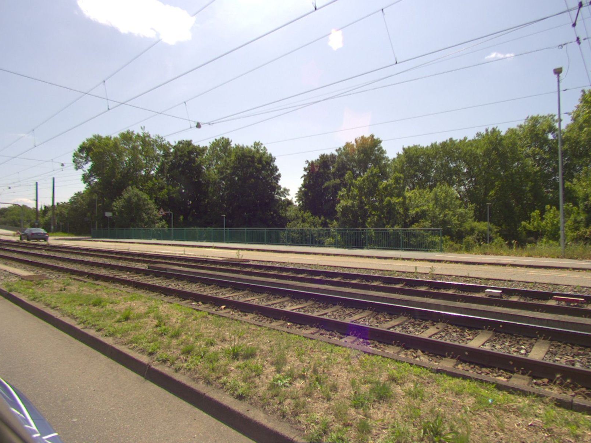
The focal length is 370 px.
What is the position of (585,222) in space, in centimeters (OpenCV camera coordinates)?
(1567, 8, 1923)

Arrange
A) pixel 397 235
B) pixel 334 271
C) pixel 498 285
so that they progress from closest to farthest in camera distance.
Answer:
pixel 498 285 → pixel 334 271 → pixel 397 235

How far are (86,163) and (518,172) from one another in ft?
241

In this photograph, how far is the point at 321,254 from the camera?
21849 mm

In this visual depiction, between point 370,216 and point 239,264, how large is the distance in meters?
13.4

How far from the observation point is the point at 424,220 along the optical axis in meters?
24.1

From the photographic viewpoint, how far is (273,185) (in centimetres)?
5835

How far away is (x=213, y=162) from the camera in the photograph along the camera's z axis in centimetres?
7073

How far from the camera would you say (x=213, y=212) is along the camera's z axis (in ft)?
221

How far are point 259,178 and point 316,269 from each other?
1866 inches

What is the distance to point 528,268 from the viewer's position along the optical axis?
45.3ft

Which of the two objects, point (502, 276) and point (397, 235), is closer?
point (502, 276)

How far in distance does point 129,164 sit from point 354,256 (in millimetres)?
49885

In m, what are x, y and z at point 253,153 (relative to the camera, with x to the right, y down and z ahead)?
(-6.66, -10.47, 58.83)

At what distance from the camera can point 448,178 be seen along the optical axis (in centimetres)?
6444

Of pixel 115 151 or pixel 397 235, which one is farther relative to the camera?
pixel 115 151

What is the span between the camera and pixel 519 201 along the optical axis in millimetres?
67474

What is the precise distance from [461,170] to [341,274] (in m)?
58.7

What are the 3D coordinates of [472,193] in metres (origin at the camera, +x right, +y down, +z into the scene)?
(31.25, -4.82, 63.52)

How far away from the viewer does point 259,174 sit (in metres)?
58.7

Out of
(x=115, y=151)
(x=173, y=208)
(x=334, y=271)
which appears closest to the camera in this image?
(x=334, y=271)

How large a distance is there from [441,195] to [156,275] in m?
40.5
